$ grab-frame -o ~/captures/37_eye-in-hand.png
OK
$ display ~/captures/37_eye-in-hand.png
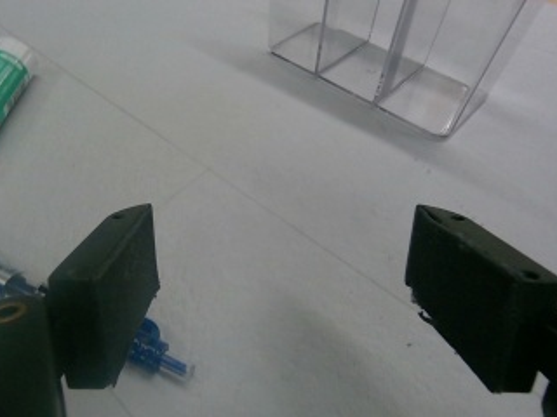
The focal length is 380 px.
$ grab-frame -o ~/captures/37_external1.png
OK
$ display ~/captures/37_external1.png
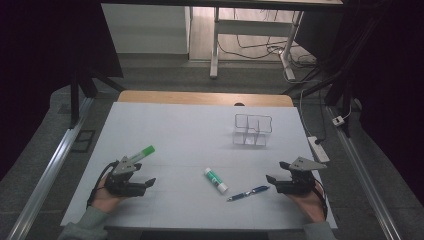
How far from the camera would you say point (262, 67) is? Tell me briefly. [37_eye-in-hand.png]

Roughly 0.241 metres from the viewpoint.

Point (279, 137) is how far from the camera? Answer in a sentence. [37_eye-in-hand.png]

That's 0.202 metres.

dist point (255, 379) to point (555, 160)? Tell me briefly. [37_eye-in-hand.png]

Somewhere around 0.187 metres.

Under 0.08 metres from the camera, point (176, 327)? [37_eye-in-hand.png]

No.

